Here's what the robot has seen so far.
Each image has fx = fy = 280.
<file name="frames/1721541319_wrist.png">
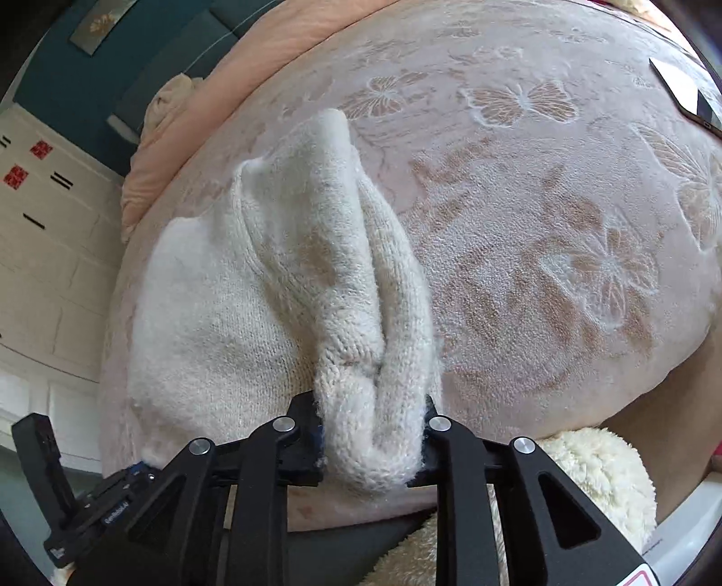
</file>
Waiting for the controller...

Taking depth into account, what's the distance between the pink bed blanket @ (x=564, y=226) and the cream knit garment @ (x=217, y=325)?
Approx. 20.6 cm
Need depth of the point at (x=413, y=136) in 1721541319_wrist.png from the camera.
Approx. 21.0 cm
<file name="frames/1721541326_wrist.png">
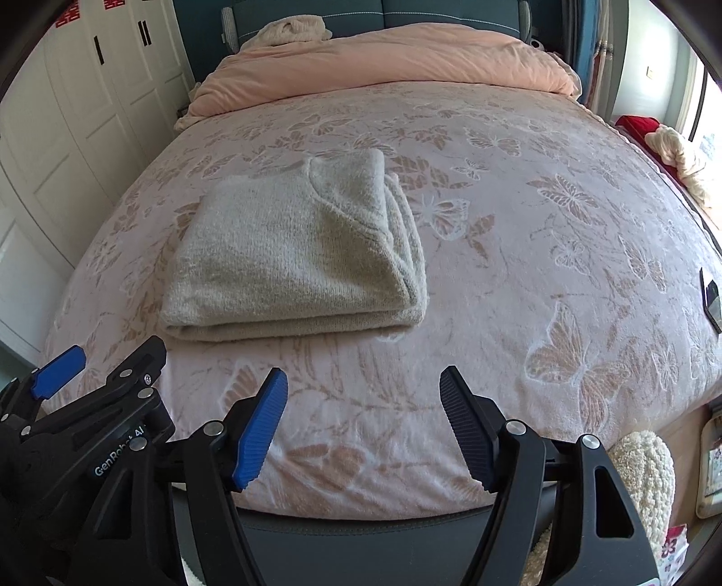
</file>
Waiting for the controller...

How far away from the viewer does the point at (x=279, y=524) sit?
Approx. 18.8 cm
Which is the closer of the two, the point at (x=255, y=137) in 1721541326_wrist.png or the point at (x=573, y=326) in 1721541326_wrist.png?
The point at (x=573, y=326) in 1721541326_wrist.png
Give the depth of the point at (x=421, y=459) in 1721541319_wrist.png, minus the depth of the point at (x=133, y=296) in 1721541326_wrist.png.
-22.7 cm
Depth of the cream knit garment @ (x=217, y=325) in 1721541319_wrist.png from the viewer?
Approx. 14.7 cm
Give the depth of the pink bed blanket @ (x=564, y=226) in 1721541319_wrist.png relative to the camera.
Approx. 12.3 cm
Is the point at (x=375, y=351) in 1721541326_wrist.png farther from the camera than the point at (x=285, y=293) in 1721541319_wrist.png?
Yes
